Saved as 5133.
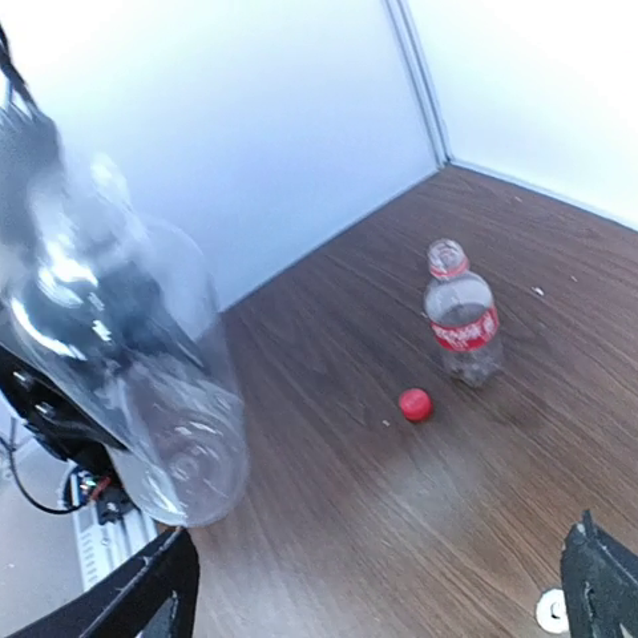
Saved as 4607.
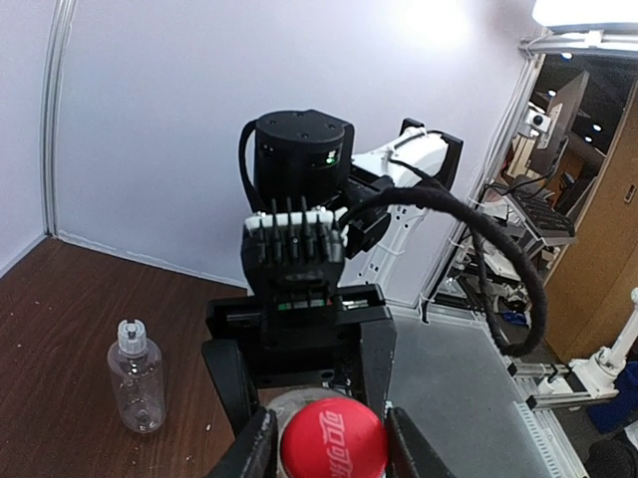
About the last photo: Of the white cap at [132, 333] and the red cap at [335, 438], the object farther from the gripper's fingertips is the white cap.
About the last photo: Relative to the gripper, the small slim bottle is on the left.
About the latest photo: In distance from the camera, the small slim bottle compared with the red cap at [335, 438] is farther.
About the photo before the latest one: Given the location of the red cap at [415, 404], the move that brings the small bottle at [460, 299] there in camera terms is 1.2 inches left, 4.0 inches down and 2.6 inches forward.
